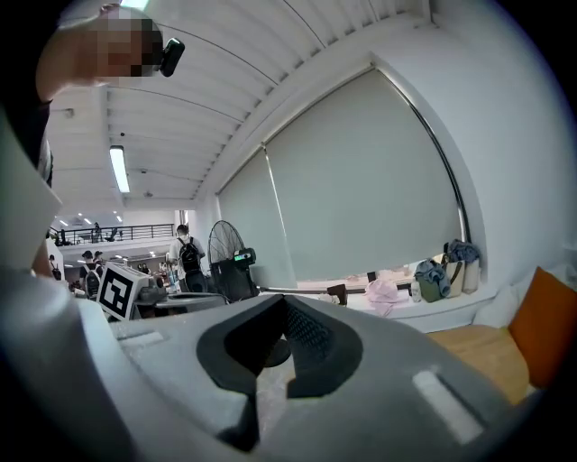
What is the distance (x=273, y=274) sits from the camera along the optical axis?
1.803 meters

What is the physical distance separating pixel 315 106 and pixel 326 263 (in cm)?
170.3

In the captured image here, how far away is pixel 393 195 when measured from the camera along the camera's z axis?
2.940 feet

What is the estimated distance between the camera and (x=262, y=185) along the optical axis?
1804mm

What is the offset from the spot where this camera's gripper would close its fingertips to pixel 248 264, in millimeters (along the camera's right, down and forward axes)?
(-337, 271, 1058)

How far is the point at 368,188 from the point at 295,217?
2.601 feet

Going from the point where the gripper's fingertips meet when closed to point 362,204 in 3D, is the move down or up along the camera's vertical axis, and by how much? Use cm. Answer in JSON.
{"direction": "up", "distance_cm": 25.6}

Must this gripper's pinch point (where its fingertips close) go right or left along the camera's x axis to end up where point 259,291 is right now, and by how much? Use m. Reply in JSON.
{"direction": "left", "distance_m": 0.429}

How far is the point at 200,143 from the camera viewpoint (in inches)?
65.70

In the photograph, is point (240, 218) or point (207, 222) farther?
point (207, 222)

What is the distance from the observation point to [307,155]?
4.394ft

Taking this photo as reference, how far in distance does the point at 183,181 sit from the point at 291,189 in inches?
96.04

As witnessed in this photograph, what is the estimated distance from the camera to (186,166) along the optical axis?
78.22 inches

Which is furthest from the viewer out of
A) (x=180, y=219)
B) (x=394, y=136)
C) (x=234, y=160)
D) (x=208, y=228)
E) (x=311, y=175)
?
(x=180, y=219)

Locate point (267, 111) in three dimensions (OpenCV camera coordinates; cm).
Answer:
(-24.1, -142.7, 135.4)

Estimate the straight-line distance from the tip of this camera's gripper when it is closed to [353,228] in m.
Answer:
1.176

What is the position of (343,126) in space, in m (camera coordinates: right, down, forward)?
(0.532, -0.966, 1.065)

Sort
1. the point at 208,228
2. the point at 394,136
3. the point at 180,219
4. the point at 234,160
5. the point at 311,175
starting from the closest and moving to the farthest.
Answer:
the point at 394,136, the point at 311,175, the point at 234,160, the point at 208,228, the point at 180,219

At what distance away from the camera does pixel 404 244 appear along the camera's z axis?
2.861 feet

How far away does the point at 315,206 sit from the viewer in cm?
133.9

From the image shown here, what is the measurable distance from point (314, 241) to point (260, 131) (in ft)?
5.063

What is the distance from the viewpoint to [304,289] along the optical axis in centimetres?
156.7

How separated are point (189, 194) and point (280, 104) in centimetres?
295.4

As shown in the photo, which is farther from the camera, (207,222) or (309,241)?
(207,222)

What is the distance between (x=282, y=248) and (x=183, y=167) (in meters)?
2.271

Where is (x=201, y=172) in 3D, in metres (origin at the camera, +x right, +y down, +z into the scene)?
(-1.698, -1.105, 2.339)

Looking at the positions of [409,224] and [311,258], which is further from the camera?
[311,258]
